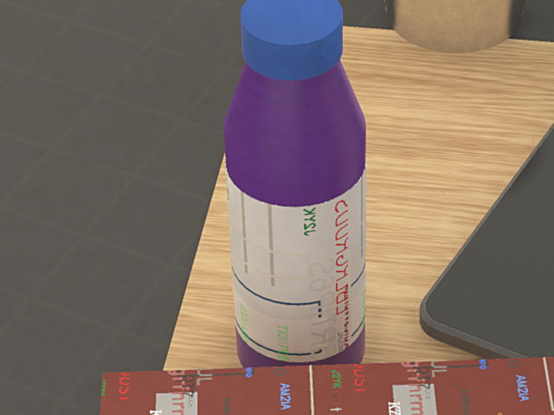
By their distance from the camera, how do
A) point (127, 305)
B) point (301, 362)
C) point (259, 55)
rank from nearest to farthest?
point (259, 55), point (301, 362), point (127, 305)

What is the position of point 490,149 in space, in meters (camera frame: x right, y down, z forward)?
(0.081, -0.022, 0.744)

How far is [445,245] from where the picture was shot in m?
0.705

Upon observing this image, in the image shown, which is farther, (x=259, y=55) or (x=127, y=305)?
(x=127, y=305)

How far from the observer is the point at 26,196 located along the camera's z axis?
73.3cm

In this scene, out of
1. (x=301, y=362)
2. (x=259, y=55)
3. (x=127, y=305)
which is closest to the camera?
(x=259, y=55)

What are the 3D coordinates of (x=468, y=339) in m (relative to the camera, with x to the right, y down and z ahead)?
(0.064, 0.044, 0.660)

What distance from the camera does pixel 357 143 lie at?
1.957ft

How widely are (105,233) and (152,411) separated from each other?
0.458 feet

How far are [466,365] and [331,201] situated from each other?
65 millimetres

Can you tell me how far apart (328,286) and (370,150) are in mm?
131

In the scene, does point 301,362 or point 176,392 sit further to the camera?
point 301,362

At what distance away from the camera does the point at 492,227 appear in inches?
27.54

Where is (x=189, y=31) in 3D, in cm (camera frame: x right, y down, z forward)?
(-3.6, -7.2, 80.7)

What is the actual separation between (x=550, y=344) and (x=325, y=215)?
103 mm

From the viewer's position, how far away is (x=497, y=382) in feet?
1.951

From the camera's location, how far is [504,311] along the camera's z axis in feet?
2.192

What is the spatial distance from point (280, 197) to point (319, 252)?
0.086ft

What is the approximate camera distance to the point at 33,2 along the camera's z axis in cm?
82.5

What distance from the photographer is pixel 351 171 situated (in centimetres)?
59.9

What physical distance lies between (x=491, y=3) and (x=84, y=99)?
0.164 m

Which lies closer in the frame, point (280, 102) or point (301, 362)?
point (280, 102)

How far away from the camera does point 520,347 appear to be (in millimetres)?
656
